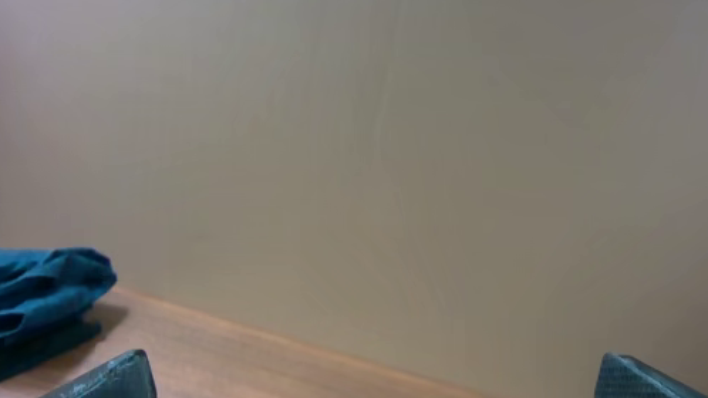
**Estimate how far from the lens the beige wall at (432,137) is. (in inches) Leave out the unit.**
22.9

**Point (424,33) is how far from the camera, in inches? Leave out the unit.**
22.2

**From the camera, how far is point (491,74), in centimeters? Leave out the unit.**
54.6

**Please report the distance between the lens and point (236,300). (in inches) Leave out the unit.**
28.5

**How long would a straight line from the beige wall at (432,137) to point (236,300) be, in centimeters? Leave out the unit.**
39.3

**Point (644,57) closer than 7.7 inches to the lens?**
nope

